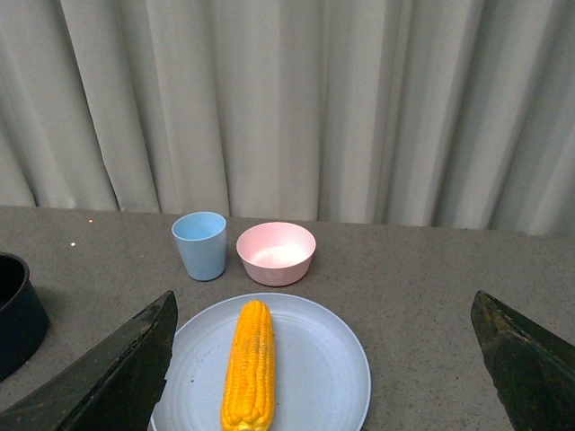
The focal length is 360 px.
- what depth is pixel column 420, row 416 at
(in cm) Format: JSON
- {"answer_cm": 35.6}
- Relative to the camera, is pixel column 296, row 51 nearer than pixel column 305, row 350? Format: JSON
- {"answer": false}
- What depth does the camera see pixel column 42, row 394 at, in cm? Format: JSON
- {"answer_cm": 6.3}
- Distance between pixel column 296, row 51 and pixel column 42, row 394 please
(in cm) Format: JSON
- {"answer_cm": 55.2}
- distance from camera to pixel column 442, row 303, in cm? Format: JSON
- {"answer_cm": 49.2}
